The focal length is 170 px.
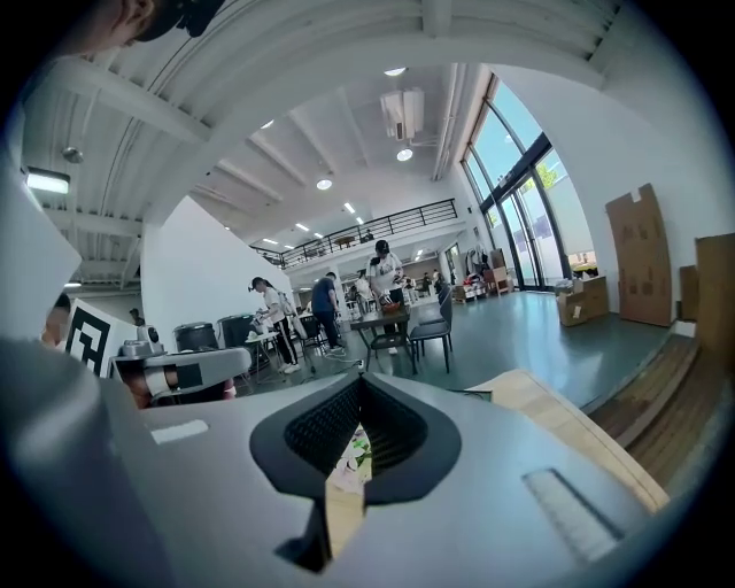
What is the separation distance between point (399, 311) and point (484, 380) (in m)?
1.03

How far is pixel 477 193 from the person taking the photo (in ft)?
14.12

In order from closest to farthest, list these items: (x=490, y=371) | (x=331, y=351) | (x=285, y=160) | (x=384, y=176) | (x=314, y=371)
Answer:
(x=490, y=371), (x=314, y=371), (x=331, y=351), (x=285, y=160), (x=384, y=176)

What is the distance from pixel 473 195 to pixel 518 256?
231.3cm

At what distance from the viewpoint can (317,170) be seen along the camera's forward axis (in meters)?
5.77

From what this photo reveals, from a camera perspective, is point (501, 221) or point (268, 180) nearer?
point (501, 221)

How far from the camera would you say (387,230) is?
6.17m

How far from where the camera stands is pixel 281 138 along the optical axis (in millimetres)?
3974

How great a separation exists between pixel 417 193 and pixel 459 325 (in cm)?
523.1

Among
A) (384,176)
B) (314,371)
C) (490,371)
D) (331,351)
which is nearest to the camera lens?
(490,371)

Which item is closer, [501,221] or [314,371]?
[314,371]

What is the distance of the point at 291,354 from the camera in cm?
243.6

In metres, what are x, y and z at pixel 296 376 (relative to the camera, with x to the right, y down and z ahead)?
(-0.964, 1.209, 2.187)

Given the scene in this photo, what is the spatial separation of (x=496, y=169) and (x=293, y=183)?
6.98 meters

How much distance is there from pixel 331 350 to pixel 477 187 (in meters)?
5.87

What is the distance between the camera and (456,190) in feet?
16.45

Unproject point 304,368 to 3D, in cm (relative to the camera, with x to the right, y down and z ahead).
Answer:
(-93.1, 119.8, 243.8)

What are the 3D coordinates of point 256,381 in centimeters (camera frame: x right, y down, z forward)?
(-160.6, 135.9, 213.4)

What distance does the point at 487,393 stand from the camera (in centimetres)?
44.3

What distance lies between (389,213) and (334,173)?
8.678 ft

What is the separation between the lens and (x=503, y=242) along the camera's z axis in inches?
152.33

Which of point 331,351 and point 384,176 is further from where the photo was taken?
point 384,176

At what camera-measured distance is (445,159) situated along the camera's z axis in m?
4.42
